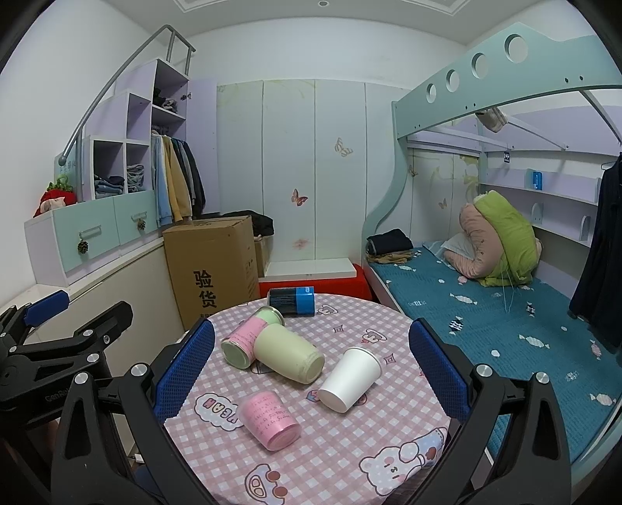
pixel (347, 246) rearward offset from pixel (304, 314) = 1343 mm
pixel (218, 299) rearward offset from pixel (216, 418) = 943 mm
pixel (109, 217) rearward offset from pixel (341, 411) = 510 mm
